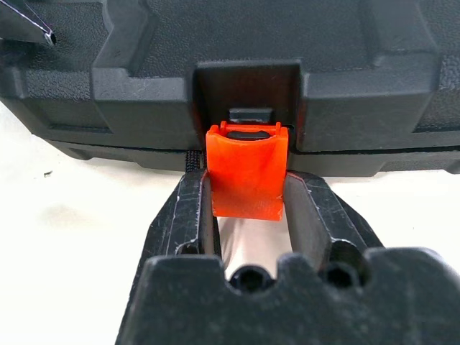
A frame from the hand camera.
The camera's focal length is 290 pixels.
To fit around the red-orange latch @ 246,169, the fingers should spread 2.7 cm.
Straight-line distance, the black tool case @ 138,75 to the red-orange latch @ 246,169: 4.8 cm.
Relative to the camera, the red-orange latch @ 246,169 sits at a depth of 9.9 cm.
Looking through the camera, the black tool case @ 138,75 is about 9.5 cm away.
